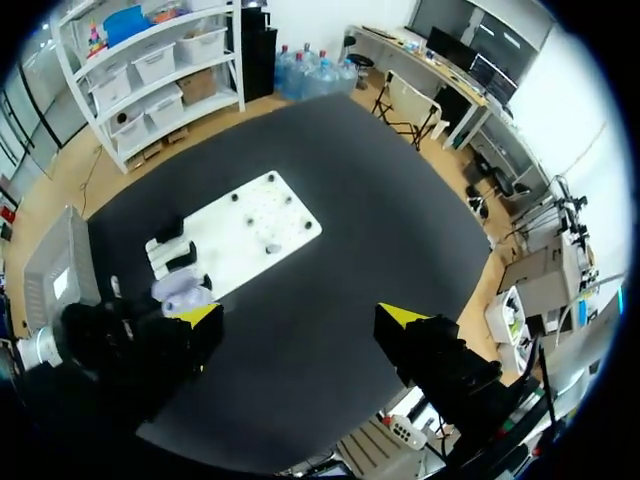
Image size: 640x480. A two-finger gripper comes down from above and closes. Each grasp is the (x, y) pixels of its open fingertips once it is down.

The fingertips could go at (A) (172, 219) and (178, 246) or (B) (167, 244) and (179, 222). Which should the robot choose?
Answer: A

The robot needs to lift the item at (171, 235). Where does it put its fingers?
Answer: [[170, 223], [176, 244]]

